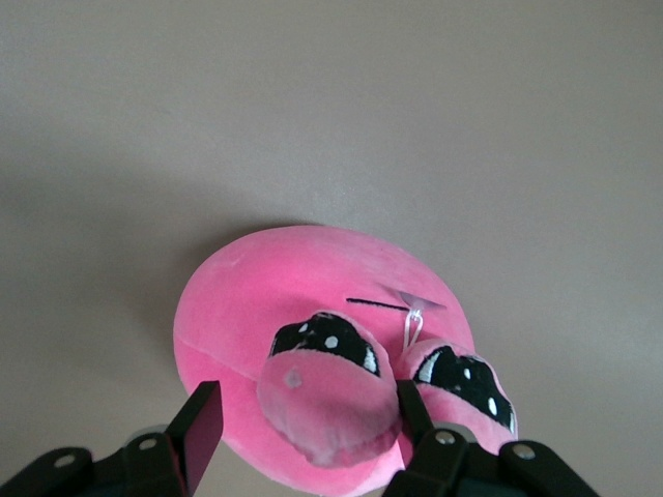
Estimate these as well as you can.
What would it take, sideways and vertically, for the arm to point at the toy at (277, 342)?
1.0 cm left, 2.8 cm up
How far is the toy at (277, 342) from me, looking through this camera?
~14.7 cm
